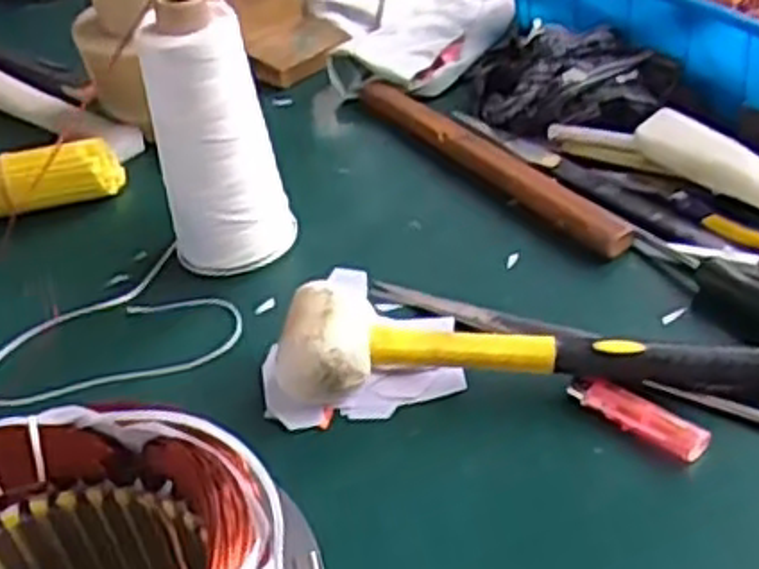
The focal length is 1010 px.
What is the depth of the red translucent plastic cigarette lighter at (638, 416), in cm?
52.5
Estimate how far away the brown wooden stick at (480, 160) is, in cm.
72.3
